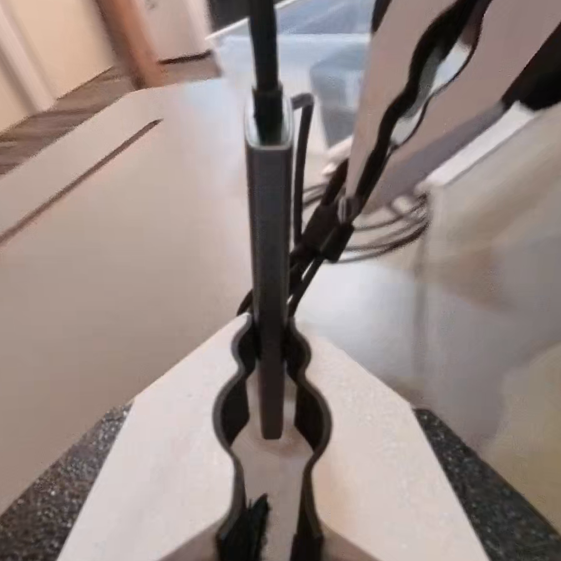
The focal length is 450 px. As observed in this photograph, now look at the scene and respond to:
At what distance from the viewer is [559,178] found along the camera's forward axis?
355 millimetres

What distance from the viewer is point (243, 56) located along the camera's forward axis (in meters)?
0.473

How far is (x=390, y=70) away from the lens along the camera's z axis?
0.201m

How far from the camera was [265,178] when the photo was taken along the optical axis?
9.1cm

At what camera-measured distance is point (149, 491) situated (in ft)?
0.229

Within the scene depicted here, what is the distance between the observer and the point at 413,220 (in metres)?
0.350

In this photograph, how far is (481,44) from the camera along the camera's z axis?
0.186 metres

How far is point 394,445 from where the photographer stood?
0.267ft

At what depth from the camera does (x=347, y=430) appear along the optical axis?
3.36 inches
